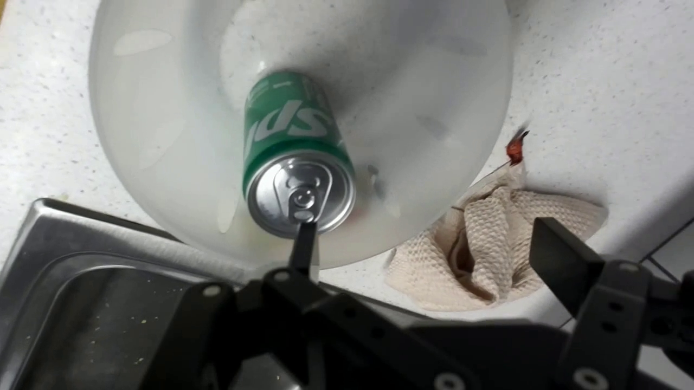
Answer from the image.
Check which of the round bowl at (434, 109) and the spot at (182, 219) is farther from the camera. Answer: The round bowl at (434, 109).
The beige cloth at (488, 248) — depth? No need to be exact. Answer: 32 cm.
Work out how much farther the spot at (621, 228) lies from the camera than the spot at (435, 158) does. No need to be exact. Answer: 14 cm.
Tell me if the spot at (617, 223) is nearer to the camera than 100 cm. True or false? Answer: True.
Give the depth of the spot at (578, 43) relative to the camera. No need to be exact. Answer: 30 cm.
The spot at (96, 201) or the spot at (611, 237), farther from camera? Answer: The spot at (611, 237).
